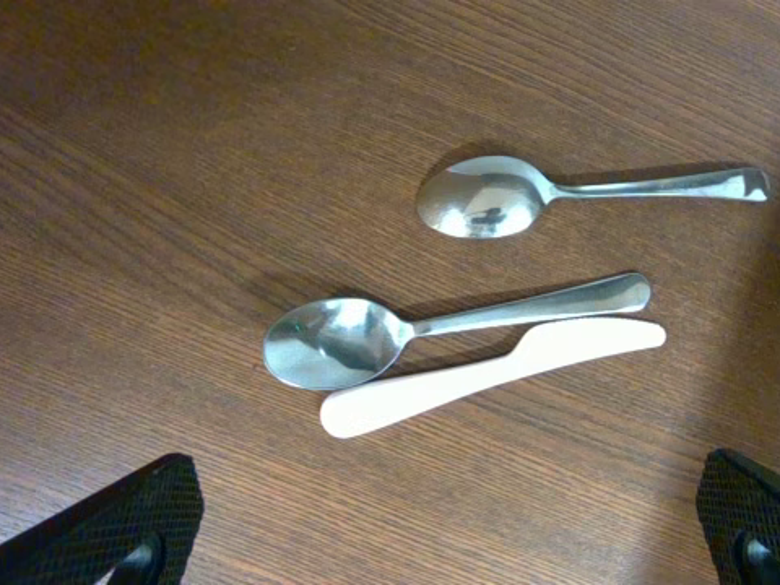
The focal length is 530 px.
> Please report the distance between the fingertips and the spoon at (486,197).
about 190mm
